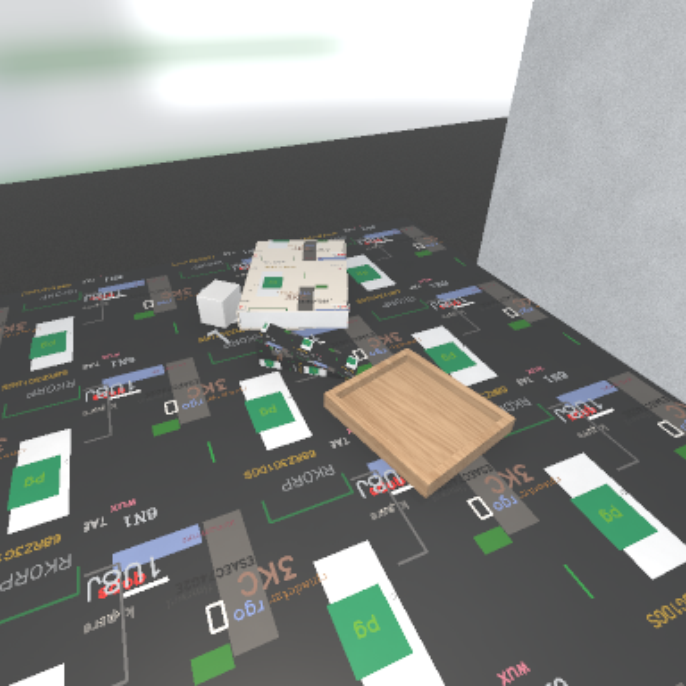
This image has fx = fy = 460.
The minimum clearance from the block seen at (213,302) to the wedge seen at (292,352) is 0.08 m.
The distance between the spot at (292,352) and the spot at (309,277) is 0.18 m.
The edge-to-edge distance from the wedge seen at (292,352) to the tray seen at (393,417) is 0.01 m.
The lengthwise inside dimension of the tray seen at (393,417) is 0.13 m.
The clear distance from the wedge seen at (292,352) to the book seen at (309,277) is 0.04 m.
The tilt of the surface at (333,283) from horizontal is 0 deg.
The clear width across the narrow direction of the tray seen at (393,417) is 0.11 m.
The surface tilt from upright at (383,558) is 90 deg.
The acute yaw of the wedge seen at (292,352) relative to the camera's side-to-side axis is 12 deg.
